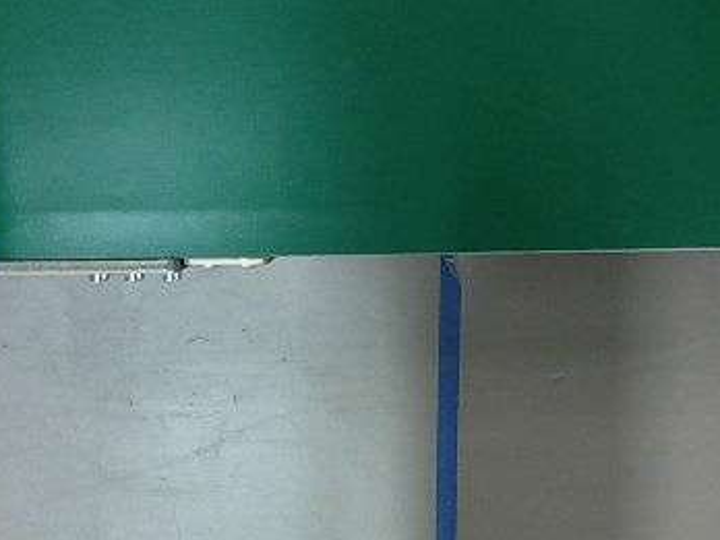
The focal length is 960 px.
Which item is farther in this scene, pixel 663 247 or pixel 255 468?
pixel 255 468

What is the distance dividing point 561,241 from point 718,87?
0.271 ft

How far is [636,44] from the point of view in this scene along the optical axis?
0.36 metres

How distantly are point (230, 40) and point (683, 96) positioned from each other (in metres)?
0.17

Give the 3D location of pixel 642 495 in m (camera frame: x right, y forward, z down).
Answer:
(0.138, 0.457, 0.110)

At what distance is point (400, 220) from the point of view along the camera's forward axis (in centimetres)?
37.1

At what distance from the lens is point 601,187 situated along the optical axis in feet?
1.20

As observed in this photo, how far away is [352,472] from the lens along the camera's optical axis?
460mm

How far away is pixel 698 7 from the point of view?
358 millimetres

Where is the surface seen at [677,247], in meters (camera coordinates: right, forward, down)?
(0.123, 0.367, -0.009)

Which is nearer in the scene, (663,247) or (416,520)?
(663,247)

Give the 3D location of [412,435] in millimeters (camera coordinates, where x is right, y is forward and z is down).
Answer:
(25, 456, 79)

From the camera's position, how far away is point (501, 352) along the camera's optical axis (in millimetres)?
449

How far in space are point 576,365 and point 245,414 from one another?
159mm

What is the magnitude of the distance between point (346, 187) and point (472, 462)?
16.3 centimetres

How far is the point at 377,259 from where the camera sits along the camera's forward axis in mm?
446

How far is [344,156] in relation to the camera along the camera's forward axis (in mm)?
370

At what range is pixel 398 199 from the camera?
14.58 inches

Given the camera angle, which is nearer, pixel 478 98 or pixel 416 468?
pixel 478 98

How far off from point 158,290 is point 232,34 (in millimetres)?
137

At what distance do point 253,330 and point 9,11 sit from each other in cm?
16.9
